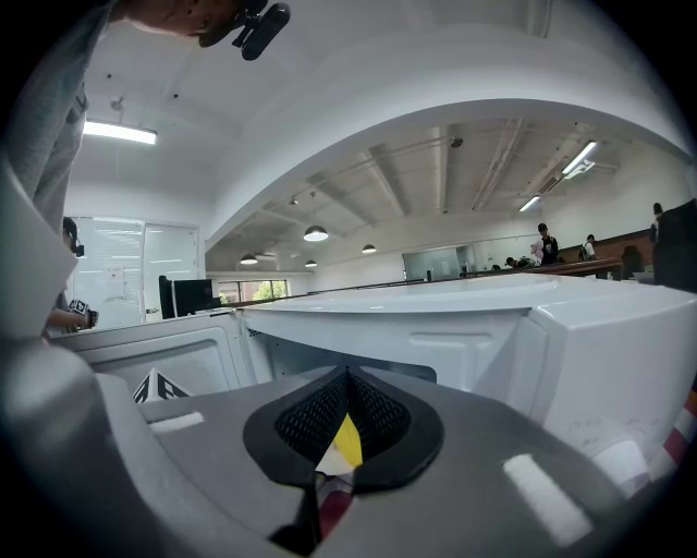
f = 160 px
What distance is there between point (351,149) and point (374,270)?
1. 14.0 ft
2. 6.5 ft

1

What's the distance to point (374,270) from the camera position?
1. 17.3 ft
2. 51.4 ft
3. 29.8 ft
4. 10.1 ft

1

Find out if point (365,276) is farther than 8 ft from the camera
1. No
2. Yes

2

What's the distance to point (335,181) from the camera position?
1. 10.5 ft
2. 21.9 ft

1

